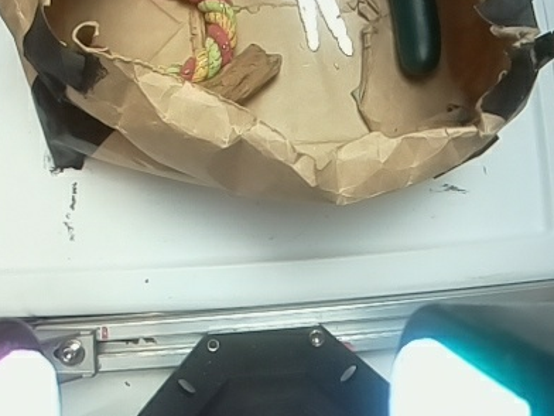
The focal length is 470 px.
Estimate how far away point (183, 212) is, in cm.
28.8
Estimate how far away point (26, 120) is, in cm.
29.5
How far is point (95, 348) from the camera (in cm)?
28.2
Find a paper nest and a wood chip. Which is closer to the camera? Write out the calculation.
Paper nest: at (345, 170), depth ≈ 18.5 cm
Wood chip: at (248, 74), depth ≈ 28.4 cm
Compare the depths: 18.5 < 28.4
Closer: paper nest
